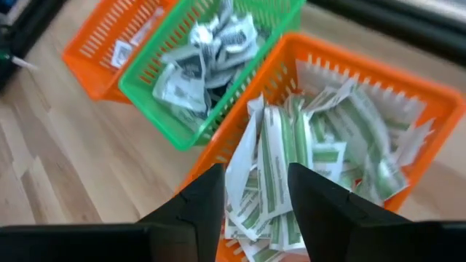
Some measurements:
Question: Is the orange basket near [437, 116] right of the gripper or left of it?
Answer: right

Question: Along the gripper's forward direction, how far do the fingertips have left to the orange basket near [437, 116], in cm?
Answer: ~2.5 centimeters

